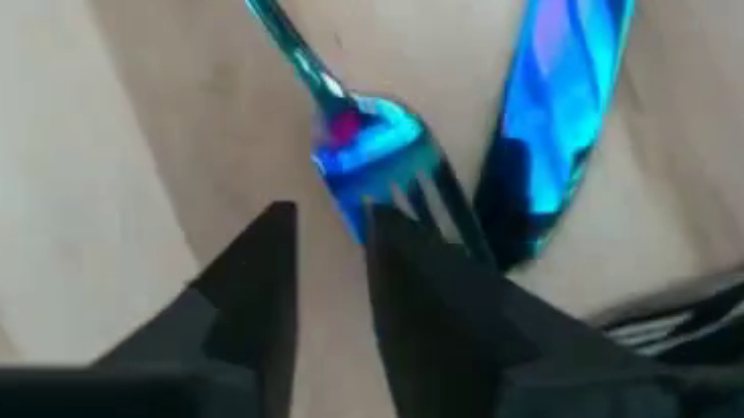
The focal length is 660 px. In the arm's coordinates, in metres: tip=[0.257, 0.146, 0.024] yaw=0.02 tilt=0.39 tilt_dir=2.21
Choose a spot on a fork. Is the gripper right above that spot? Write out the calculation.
Fork: pixel (384, 165)
Spot straight below the gripper: (359, 201)
Error right in the picture ≈ 0.005 m
Error up in the picture ≈ 0.008 m
Picture right, in the arm's axes = (cos(yaw), sin(yaw)) = (cos(0.02), sin(0.02)) = (1.000, 0.020)
Picture up, in the arm's axes = (-sin(yaw), cos(yaw)) = (-0.020, 1.000)
Move = error right × picture right + error up × picture up = 0.005 × (1.000, 0.020) + 0.008 × (-0.020, 1.000) = (0.005, 0.008) m
Target = tip + move = (0.257, 0.146) + (0.005, 0.008) = (0.262, 0.154) m
Distance to move = √(0.005² + 0.008²) = 0.009 m
Lined up (within 0.02 m)? 0.009 < 0.02, so yes
